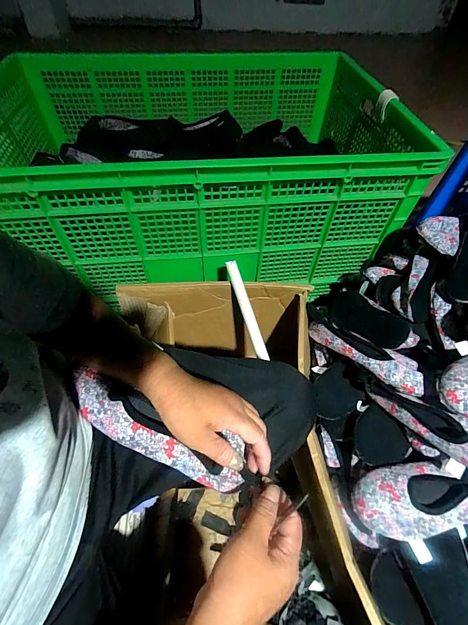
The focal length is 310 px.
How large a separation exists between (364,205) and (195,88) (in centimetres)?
69.8

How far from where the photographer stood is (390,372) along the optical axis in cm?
56.6

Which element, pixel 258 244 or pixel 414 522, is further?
pixel 258 244

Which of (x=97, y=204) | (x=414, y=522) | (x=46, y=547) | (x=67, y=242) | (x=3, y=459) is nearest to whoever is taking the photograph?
(x=3, y=459)

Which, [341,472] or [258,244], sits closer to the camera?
[341,472]

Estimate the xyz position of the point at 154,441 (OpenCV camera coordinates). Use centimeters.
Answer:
(-9.4, 15.1, 38.3)

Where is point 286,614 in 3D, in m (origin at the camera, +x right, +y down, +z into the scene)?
(0.094, 0.532, 0.600)

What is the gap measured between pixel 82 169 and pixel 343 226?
1.859ft

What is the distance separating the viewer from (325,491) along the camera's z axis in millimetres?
499

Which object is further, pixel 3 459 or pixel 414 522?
pixel 414 522

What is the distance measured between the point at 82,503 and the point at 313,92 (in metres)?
1.260

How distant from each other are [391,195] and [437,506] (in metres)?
0.582

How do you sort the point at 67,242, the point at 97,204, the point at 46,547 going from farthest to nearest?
1. the point at 67,242
2. the point at 97,204
3. the point at 46,547

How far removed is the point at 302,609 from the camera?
59.7cm

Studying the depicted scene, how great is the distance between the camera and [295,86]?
3.218 feet

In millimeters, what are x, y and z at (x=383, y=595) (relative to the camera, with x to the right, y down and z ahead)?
(243, 455, 545)

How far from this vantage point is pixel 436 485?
0.532m

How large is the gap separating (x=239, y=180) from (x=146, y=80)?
64.0 cm

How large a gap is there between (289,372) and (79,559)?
323mm

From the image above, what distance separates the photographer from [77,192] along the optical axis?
0.563 meters

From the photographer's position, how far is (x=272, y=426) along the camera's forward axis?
420 millimetres

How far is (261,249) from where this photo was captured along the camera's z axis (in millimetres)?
742

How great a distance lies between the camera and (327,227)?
2.360 ft
